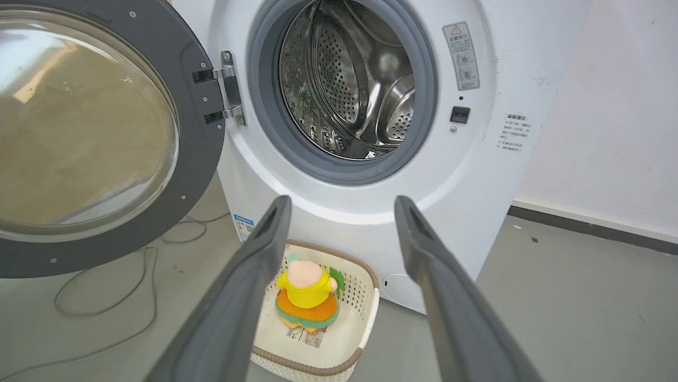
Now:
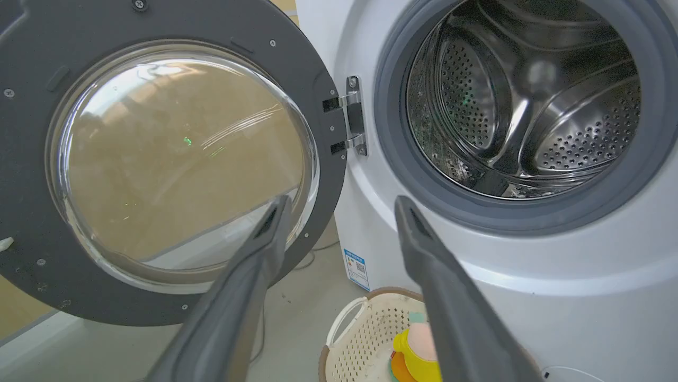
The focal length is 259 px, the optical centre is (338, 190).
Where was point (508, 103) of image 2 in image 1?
[366, 86]
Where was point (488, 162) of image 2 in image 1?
[356, 134]
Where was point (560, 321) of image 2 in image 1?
[388, 241]
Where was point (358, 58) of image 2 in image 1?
[230, 34]
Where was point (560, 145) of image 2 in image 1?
[402, 120]
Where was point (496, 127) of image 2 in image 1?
[359, 105]
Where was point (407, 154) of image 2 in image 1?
[281, 124]
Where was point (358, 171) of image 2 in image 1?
[239, 139]
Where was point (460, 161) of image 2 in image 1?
[334, 133]
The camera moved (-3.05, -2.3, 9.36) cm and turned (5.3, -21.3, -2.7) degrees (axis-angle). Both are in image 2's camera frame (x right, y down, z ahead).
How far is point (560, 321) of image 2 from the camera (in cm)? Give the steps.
Same point in image 1: (388, 241)
Lens distortion: too large to triangulate
Depth ~ 33.8 cm
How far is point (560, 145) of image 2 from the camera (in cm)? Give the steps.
Same point in image 1: (402, 120)
Lens distortion: too large to triangulate
Depth ~ 56.5 cm
